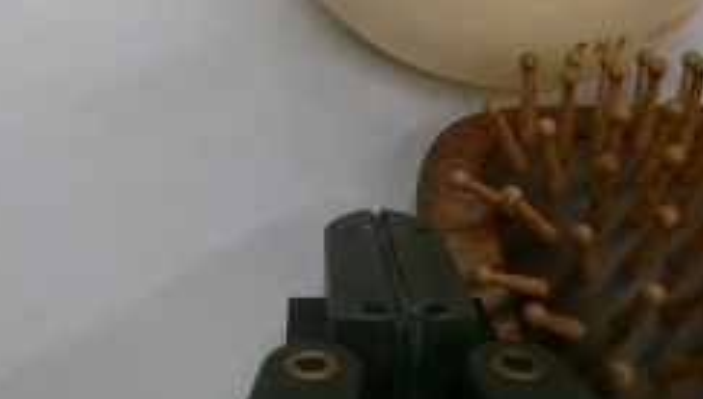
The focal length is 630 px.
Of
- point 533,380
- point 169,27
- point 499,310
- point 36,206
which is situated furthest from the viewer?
point 169,27

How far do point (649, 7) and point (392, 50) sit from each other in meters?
0.05

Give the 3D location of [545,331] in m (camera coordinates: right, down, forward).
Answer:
(0.027, 0.018, 0.088)

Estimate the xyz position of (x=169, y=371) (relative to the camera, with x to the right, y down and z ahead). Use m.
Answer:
(-0.032, 0.030, 0.106)

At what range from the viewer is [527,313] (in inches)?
3.46

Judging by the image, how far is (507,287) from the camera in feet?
0.30

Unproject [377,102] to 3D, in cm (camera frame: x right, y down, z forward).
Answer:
(0.6, -2.2, 14.3)

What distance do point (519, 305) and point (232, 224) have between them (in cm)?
5.8

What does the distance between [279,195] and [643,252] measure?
67 mm

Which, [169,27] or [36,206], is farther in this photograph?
[169,27]

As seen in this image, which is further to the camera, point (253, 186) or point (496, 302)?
point (253, 186)

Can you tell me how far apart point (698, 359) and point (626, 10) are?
2.87 inches

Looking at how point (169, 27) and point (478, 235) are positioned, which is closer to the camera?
point (478, 235)

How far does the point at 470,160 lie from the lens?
10.4cm

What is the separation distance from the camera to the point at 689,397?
0.09m

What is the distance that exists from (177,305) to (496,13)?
82 mm

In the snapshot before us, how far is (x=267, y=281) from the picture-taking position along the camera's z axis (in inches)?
4.60

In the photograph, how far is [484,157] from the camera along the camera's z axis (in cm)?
10.5

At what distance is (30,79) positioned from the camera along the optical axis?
0.445 feet

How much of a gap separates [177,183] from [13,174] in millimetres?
33

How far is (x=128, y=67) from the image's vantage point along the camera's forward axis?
141mm

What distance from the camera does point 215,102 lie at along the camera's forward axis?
0.14 meters

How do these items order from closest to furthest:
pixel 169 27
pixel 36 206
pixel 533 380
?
1. pixel 533 380
2. pixel 36 206
3. pixel 169 27
